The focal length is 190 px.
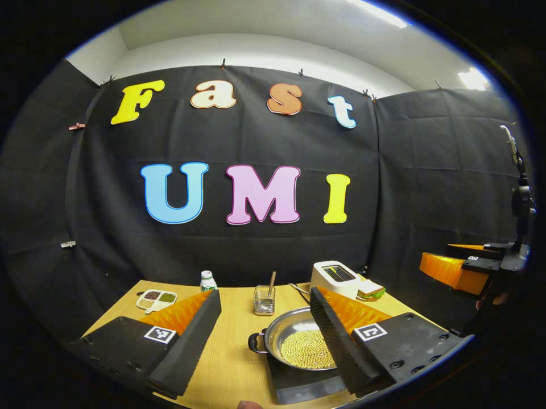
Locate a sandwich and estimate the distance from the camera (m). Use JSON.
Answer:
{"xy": [369, 290], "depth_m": 0.570}

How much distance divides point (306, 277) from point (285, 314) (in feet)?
1.921

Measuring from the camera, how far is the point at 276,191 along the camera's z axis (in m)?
0.903

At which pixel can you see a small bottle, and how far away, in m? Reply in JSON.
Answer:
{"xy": [206, 281], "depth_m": 0.542}

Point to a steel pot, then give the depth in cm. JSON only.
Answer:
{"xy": [297, 343], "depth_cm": 34.0}

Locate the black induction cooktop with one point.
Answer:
[300, 384]

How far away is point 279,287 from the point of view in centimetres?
76.5

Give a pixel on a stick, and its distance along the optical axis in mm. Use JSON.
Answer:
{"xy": [272, 281], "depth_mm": 644}

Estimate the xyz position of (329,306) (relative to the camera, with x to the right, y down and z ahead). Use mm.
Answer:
(40, 78, 101)

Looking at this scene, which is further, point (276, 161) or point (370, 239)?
point (370, 239)

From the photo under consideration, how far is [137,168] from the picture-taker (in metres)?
0.711

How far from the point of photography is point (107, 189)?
64.9 cm

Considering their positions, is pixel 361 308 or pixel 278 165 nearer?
pixel 361 308

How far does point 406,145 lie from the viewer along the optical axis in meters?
0.907

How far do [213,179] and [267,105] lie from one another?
1.817 ft

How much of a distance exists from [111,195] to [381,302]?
1369 mm

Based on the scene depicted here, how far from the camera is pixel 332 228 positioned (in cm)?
98.3

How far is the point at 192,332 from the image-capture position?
0.068m

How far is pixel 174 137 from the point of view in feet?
2.506

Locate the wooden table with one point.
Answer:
(232, 364)

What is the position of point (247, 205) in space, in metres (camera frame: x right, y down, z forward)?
(-0.125, 0.005, 0.877)

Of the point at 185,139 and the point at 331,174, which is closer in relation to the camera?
the point at 185,139

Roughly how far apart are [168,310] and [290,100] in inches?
45.33
